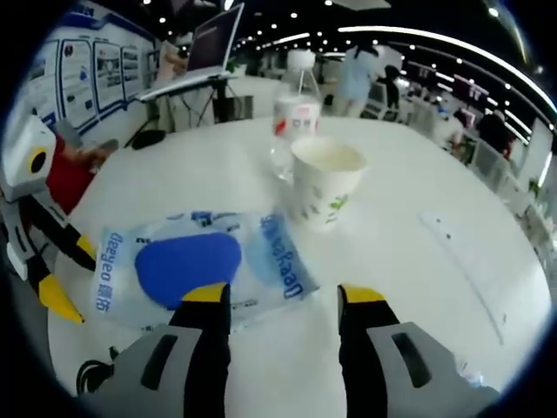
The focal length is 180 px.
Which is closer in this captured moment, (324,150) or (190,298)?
(190,298)

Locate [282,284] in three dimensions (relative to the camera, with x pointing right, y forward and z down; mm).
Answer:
(0, 134, 61)

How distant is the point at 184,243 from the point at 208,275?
0.149 feet

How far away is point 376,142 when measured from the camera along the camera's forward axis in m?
0.428

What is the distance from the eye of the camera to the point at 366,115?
2173 millimetres

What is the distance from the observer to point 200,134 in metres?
0.395

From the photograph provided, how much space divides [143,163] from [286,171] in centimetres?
29.5

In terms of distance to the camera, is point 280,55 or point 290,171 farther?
point 280,55

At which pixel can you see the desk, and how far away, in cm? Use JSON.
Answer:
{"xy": [418, 261], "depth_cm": 16.3}

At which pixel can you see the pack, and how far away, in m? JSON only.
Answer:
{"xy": [200, 261], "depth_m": 0.145}

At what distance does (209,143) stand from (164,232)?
0.811ft

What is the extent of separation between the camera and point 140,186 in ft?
0.773

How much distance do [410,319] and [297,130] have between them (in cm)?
23.6

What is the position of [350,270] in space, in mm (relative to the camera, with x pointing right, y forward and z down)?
(64, 158, 61)

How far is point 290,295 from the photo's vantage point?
126mm

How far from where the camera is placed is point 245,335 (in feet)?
0.365

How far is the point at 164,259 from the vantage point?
141mm

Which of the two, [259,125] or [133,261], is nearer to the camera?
[133,261]

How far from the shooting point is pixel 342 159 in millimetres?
171
